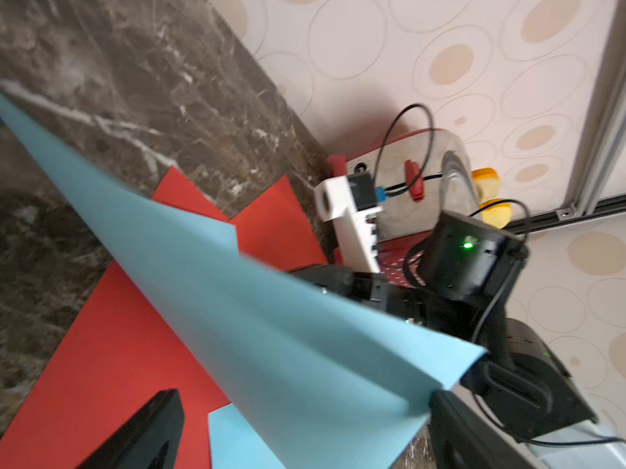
The in-plane displacement between the gripper axis and the blue paper near (247, 468) amounts to 2 inches to the left and 5 inches down.
